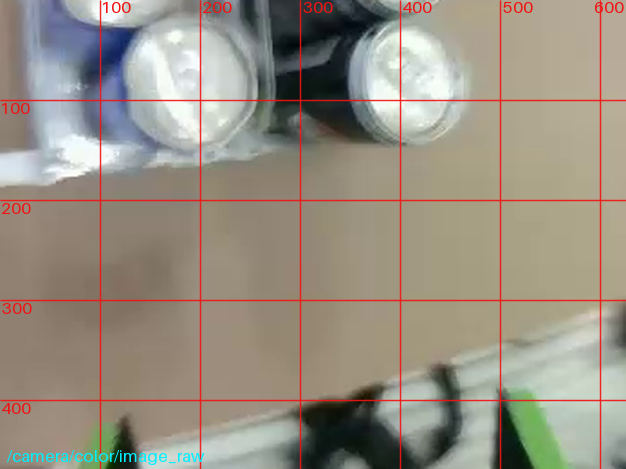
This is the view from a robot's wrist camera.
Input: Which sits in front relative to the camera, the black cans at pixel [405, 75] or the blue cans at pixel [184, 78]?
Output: the blue cans
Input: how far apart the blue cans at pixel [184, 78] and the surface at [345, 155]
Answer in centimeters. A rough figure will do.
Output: approx. 21 cm
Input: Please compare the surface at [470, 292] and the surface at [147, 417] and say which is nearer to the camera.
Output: the surface at [147, 417]
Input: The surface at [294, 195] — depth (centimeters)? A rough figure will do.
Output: approx. 42 cm
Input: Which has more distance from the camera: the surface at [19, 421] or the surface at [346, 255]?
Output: the surface at [346, 255]
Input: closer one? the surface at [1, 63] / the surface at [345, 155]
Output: the surface at [1, 63]
